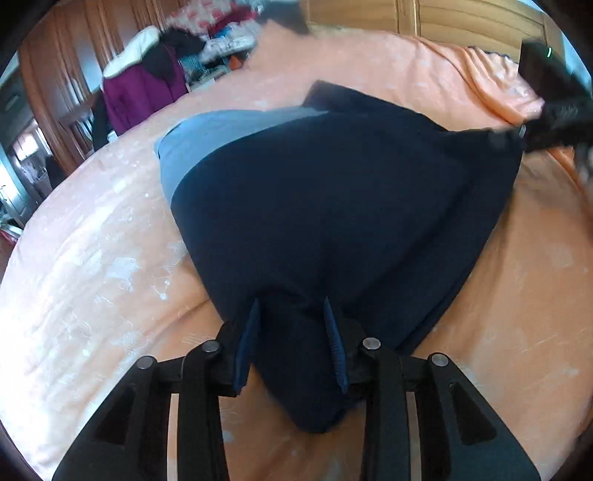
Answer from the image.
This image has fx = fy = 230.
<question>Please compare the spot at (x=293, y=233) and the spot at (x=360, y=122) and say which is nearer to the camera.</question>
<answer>the spot at (x=293, y=233)</answer>
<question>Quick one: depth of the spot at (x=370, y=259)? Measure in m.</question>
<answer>0.117 m</answer>
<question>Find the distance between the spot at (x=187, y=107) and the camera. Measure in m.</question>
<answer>0.600 m</answer>
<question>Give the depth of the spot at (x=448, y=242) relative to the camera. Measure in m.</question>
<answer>0.111 m</answer>
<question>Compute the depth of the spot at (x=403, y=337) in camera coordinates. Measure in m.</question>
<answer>0.091 m</answer>
